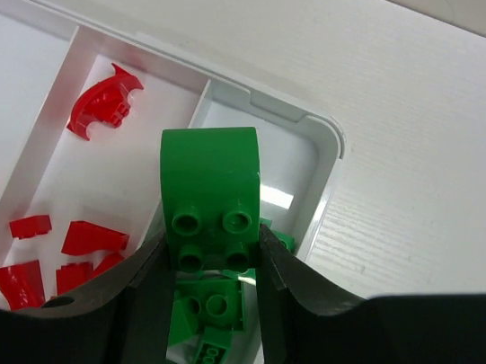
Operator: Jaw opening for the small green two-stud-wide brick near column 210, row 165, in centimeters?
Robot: Probably around 3.4 cm.
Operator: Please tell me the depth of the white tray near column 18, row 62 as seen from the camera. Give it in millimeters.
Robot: Roughly 225 mm from the viewpoint.
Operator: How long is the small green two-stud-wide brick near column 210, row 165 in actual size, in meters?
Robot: It's 0.052 m long.
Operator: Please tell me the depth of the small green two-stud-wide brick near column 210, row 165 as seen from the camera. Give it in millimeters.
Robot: The depth is 121 mm.
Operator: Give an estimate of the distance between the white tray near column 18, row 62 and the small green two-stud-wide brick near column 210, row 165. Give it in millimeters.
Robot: About 181 mm.
